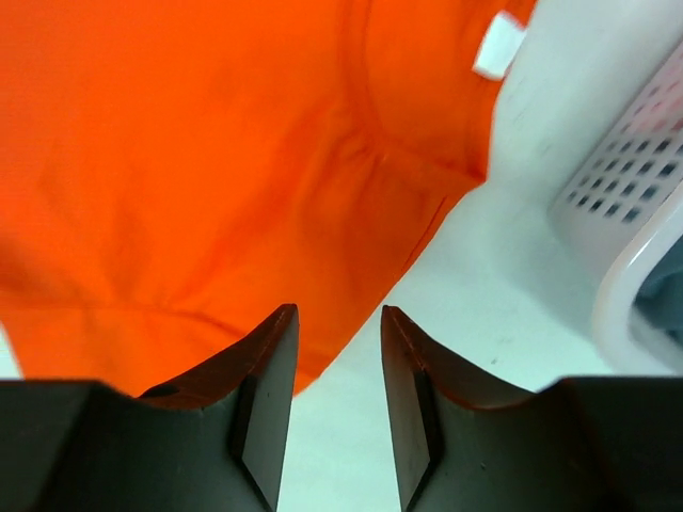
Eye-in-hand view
Operator: How much farther off is the surface at (x=510, y=377) than the surface at (x=480, y=241)?
Robot: Roughly 4 centimetres
Operator: How much farther off is the surface at (x=483, y=200) than the surface at (x=274, y=52)?
Robot: Roughly 5 centimetres
Operator: How much farther off is the surface at (x=375, y=435) than the surface at (x=281, y=236)?
Robot: Roughly 7 centimetres
Operator: camera to the surface at (x=478, y=290) distance pls
Robot: Roughly 26 centimetres
Operator: What is the Euclidean distance between the surface at (x=478, y=290) and the surface at (x=483, y=200)?
Robot: Roughly 6 centimetres
Operator: What's the distance between the surface at (x=480, y=241) and the surface at (x=274, y=52)?
Robot: Roughly 15 centimetres
Operator: Quick check: how far is the surface at (x=375, y=435) from the surface at (x=281, y=236)?
Robot: Roughly 17 centimetres
